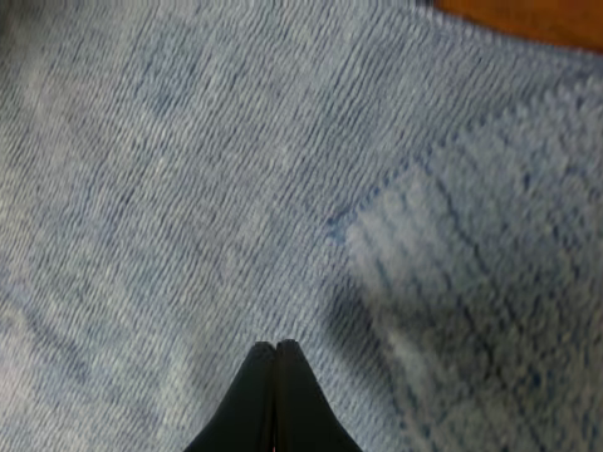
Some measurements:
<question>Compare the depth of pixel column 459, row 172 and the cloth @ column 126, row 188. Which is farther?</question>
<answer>cloth @ column 126, row 188</answer>
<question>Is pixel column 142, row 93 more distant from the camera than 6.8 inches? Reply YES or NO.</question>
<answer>NO</answer>
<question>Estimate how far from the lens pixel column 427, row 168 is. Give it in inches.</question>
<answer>4.4</answer>
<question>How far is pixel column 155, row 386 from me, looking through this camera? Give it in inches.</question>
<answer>5.2</answer>
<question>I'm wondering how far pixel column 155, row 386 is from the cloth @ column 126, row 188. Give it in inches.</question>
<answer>2.6</answer>
